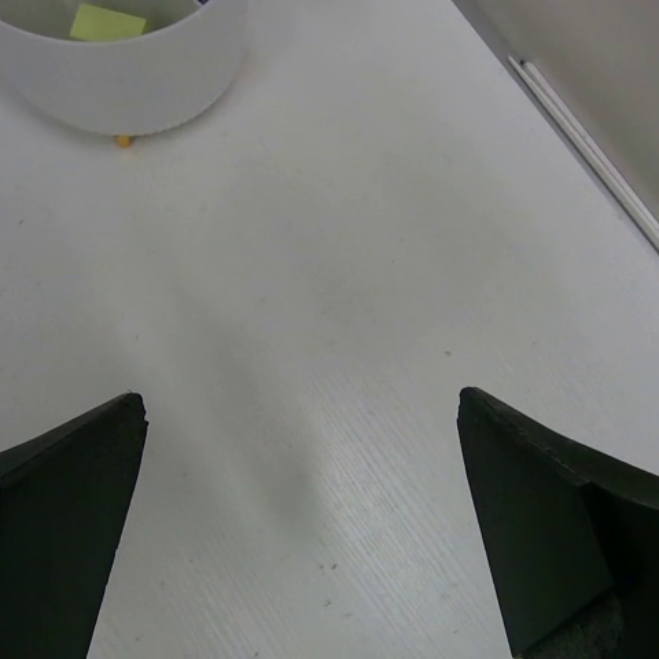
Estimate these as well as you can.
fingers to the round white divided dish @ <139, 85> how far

20.6 centimeters

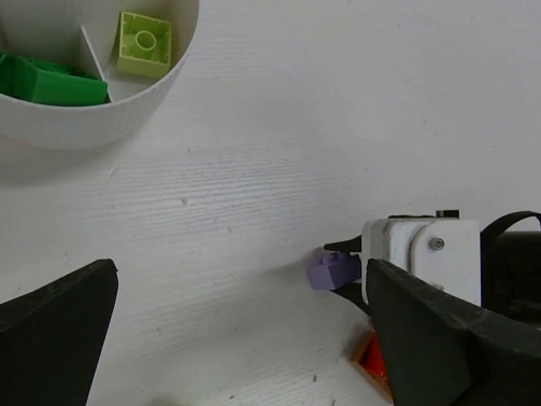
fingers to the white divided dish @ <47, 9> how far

15.1 centimeters

